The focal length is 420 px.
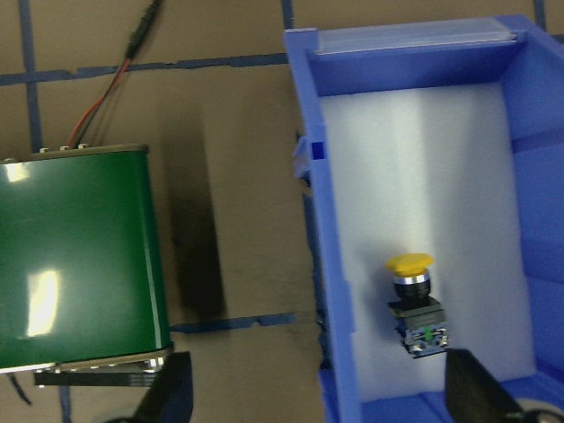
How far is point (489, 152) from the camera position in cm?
36.0

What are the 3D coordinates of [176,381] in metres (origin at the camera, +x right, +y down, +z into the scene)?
(-0.032, 0.052, 0.127)

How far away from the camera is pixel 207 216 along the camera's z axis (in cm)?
38.2

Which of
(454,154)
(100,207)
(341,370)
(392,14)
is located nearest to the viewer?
(341,370)

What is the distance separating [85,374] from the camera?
1.060ft

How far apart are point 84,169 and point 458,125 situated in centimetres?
30.6

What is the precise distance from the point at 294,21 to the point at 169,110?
0.460ft

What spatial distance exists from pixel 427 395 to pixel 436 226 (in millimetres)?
144

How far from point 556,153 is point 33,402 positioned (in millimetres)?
488

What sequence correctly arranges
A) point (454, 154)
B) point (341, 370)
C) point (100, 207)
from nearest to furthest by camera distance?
point (341, 370) < point (100, 207) < point (454, 154)

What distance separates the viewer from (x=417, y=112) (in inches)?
14.17

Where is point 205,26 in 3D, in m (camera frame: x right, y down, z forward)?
(-0.070, -0.168, 0.380)

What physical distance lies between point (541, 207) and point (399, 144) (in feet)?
0.405

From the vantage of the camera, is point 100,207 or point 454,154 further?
point 454,154

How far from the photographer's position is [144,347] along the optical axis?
12.18 inches

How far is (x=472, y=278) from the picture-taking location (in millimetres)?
361

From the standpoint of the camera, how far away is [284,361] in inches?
15.19

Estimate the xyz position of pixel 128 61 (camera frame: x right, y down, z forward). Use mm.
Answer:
(-138, -135, 377)

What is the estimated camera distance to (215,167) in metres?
0.382

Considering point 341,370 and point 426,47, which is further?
point 426,47

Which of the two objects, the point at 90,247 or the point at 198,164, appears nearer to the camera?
the point at 90,247

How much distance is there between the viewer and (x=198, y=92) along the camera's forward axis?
381mm

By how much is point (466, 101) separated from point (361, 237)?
0.150 m
